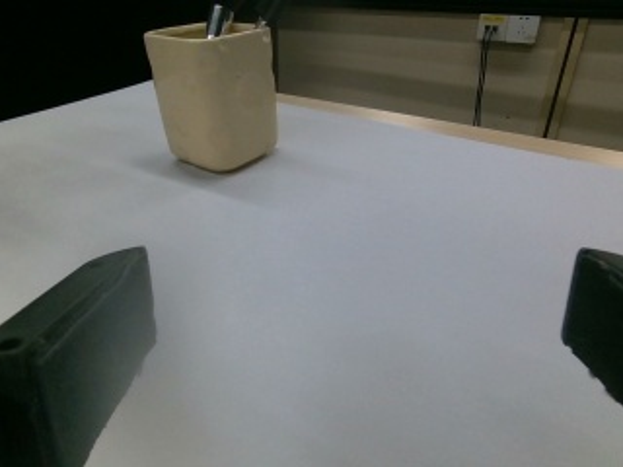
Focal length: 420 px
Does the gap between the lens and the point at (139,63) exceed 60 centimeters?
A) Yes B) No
A)
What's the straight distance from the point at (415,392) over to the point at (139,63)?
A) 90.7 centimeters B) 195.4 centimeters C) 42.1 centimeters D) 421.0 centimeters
A)
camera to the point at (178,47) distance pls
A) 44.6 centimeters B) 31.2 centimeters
B)
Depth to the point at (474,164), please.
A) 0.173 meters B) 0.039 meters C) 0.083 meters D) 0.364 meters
D)
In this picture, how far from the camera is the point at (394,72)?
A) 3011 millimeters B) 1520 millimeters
B)
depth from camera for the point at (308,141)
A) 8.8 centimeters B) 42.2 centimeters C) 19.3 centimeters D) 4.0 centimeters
B)
